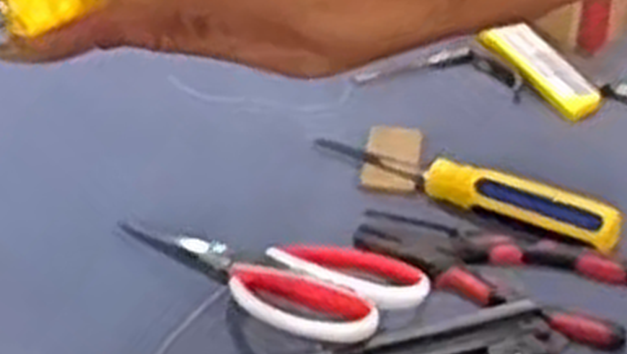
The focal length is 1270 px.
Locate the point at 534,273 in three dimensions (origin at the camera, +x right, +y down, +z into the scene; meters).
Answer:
(0.123, 0.053, 0.716)

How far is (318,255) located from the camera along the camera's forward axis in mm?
727

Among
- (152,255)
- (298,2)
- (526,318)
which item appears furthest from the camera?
(152,255)

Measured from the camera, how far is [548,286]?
0.707 metres

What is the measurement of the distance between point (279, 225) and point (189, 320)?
13.0 centimetres

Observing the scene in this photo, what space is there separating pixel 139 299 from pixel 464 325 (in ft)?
0.603

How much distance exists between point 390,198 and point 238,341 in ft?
0.492

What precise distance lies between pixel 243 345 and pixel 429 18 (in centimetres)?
45.8

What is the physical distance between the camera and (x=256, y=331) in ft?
2.250

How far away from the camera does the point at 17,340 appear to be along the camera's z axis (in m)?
0.694

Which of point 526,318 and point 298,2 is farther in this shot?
point 526,318

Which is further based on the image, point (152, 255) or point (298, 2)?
point (152, 255)

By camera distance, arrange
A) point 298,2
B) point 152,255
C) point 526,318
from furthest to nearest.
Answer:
1. point 152,255
2. point 526,318
3. point 298,2

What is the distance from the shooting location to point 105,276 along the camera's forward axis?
73.7 cm

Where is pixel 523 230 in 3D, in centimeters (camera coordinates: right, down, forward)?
(12.1, 3.1, 74.3)

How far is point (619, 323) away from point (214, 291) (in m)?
0.219

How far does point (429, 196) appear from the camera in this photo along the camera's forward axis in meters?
0.781

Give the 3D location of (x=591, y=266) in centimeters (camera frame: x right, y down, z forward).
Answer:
(15.4, 4.9, 71.7)

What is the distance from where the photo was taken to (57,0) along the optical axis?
0.740 ft

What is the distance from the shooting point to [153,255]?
744 mm

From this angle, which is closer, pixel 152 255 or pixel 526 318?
pixel 526 318

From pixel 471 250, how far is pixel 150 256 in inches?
7.30

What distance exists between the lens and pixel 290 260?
71.8cm
